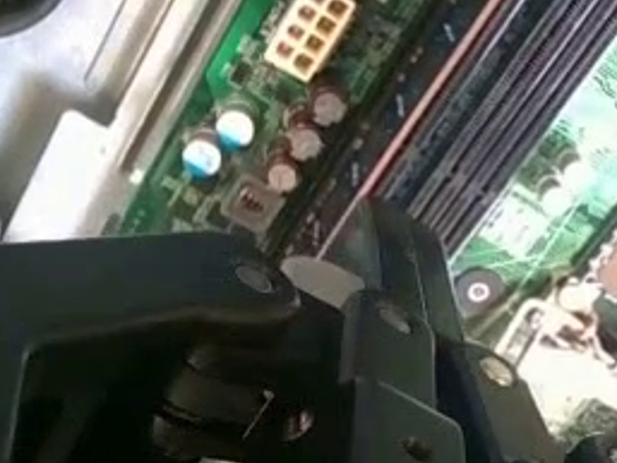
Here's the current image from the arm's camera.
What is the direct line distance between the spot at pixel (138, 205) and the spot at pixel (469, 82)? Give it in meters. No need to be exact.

0.08 meters

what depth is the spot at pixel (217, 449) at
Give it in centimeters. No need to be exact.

11 centimeters

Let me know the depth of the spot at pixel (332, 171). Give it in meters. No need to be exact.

0.20 meters

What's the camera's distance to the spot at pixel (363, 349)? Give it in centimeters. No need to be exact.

11 centimeters

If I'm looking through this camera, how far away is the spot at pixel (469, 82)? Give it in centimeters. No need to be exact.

20 centimeters

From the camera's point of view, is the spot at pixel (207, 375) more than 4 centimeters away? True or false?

True

